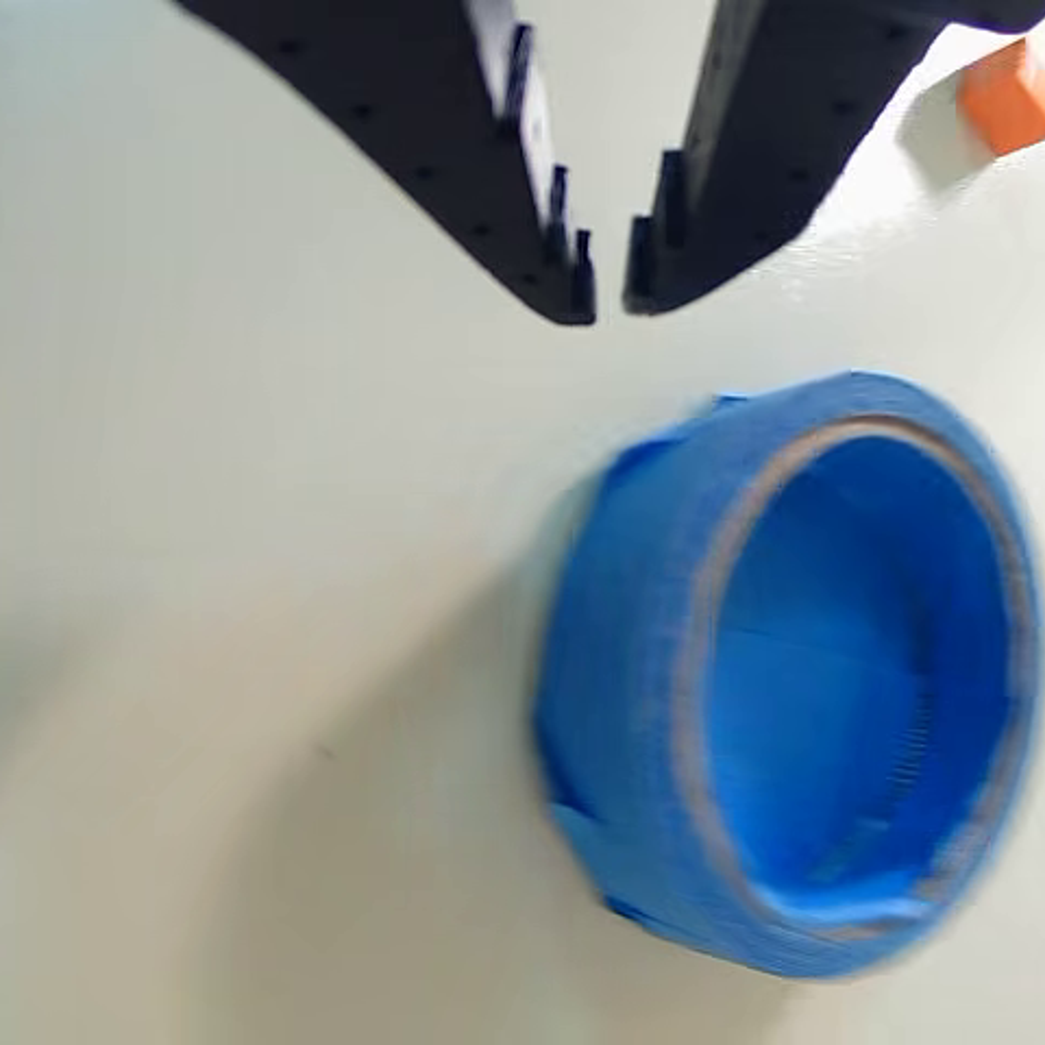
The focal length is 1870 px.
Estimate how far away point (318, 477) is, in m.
0.16
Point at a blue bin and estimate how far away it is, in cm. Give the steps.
Location: (802, 675)
Opposite edges: (710, 954), (879, 375)
Size in the image = √((879 − 710)² + (954 − 375)²) = 603 px
Physical size ≈ 5.9 cm
Distance = focal length × physical size ÷ size in the image = 1870 × 5.9 ÷ 603 = 18.3 cm
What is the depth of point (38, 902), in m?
0.15
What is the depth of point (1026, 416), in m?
0.21
